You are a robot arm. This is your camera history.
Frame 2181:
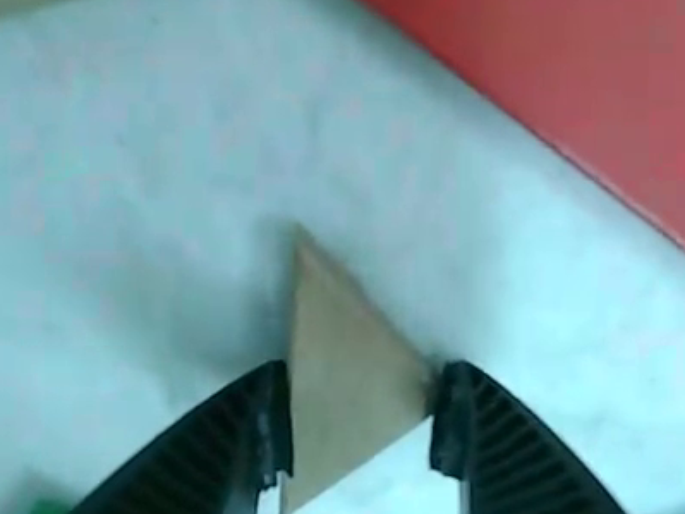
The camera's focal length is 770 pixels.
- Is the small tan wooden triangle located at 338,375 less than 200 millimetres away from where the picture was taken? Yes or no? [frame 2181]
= Yes.
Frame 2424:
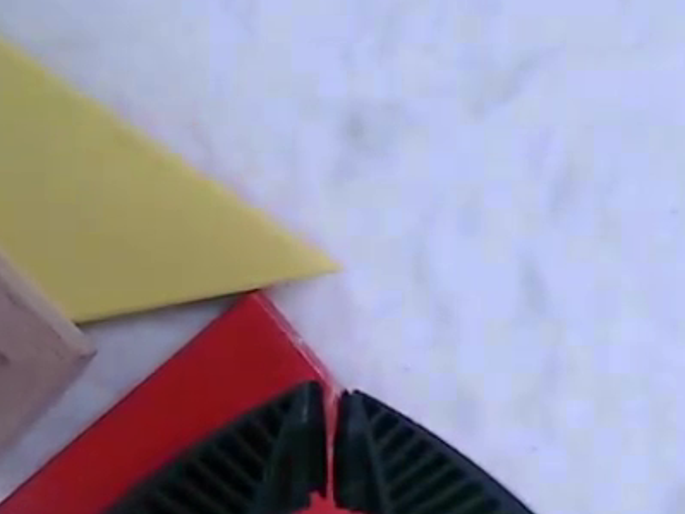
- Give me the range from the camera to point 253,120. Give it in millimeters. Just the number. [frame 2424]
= 158
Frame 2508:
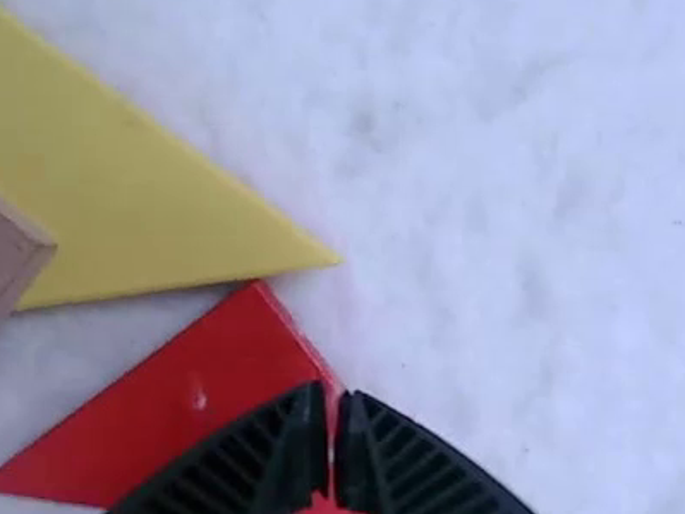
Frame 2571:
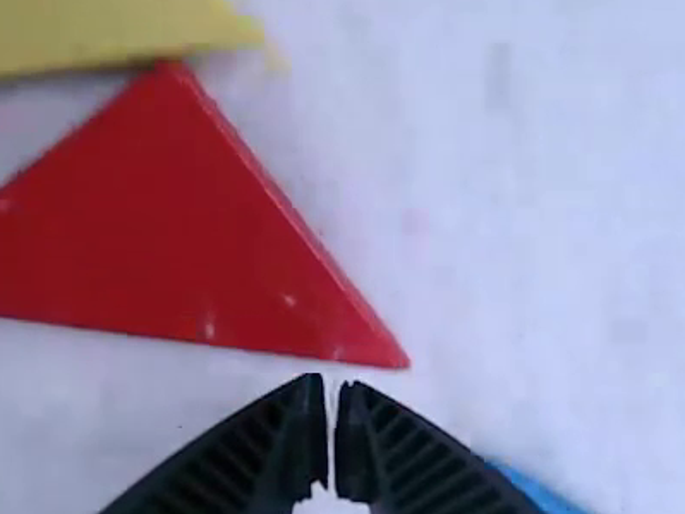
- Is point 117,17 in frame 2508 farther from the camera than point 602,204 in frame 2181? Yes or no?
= Yes.
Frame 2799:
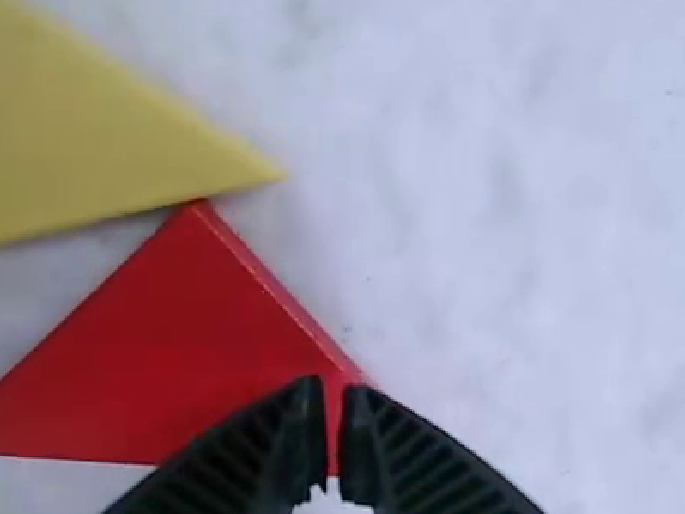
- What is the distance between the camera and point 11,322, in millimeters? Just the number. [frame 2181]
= 122
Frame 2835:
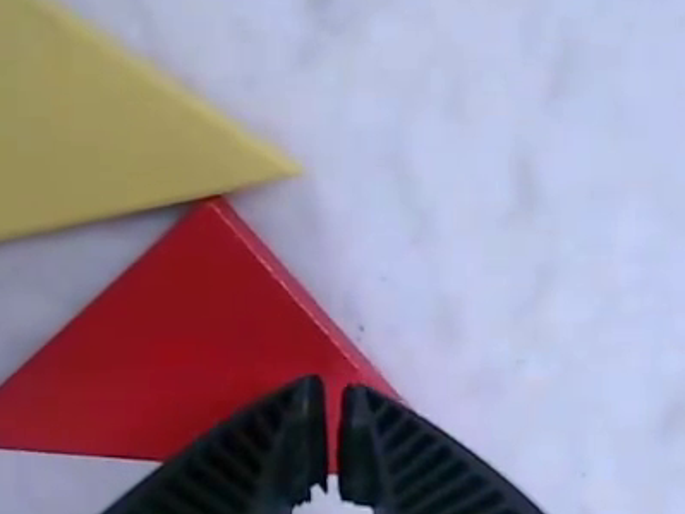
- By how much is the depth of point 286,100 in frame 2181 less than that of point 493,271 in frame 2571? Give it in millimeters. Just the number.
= 32
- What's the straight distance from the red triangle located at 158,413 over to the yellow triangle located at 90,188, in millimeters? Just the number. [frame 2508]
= 46
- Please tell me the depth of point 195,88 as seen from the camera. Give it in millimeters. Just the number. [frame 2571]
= 130
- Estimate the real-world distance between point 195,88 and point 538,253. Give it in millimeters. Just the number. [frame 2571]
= 66
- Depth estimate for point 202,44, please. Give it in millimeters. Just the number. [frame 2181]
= 106
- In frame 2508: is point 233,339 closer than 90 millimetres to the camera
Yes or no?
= No.
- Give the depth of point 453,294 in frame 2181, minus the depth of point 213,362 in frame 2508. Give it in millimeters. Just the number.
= -34
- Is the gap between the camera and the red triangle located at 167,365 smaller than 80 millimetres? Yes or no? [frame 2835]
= No.
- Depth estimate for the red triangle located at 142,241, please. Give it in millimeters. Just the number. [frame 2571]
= 136
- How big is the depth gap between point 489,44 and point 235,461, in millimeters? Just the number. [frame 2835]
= 25
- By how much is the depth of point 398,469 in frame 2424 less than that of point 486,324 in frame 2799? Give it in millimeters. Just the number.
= 34
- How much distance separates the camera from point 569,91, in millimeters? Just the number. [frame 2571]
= 134
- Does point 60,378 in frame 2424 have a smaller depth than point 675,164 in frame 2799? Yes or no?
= No.
